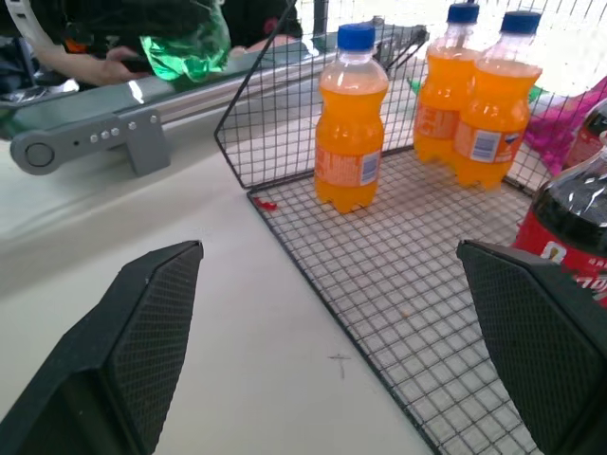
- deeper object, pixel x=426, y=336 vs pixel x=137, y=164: pixel x=137, y=164
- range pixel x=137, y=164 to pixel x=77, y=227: 9.7 centimeters
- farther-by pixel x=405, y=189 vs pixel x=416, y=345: 14.5 centimeters
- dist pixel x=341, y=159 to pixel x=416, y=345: 16.3 centimeters
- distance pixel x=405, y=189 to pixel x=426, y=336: 18.2 centimeters
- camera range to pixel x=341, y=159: 32.7 centimeters
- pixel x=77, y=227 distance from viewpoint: 35.3 centimeters
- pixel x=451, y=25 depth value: 36.1 centimeters
